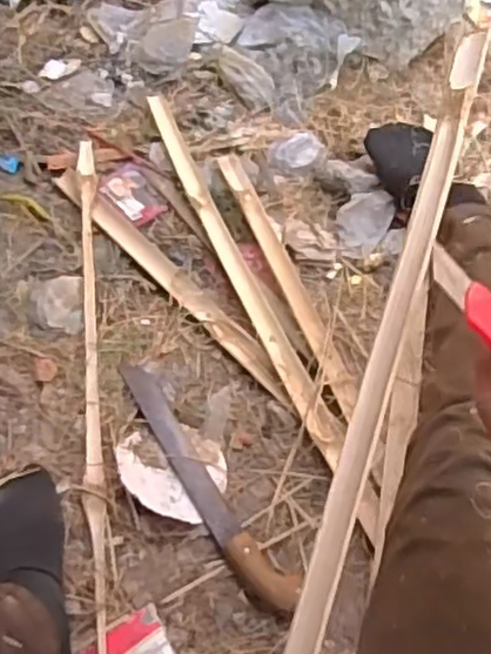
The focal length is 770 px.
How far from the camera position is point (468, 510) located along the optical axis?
1.878 ft

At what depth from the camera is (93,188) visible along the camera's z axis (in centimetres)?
96.0

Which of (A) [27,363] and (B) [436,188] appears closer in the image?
(B) [436,188]

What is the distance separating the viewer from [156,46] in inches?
42.95

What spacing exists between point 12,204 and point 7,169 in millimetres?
54

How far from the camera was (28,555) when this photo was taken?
2.449 ft

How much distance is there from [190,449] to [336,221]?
1.145 feet

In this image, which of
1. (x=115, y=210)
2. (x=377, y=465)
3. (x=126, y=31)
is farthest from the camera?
(x=126, y=31)

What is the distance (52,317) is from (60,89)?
37.1cm

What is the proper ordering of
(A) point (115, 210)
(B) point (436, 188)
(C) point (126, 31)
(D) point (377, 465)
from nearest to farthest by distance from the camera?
1. (B) point (436, 188)
2. (D) point (377, 465)
3. (A) point (115, 210)
4. (C) point (126, 31)

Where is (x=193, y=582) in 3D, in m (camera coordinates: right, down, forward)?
(-0.051, 0.248, 0.767)

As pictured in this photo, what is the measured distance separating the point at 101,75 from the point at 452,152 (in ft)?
2.531

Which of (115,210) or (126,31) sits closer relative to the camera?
(115,210)

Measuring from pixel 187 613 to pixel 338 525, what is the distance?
0.437m

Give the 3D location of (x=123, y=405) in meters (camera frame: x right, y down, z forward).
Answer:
(-0.134, 0.085, 0.855)

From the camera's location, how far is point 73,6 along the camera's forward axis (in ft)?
3.671

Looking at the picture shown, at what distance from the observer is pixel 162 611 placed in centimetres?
74.9

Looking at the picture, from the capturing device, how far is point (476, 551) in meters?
0.534

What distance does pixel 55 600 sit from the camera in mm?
692

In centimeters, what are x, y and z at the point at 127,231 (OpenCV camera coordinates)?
(-14.6, -12.0, 94.7)

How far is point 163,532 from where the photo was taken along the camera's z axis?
31.30 inches

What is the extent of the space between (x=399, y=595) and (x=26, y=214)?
0.649m

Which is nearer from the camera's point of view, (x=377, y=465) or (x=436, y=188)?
(x=436, y=188)
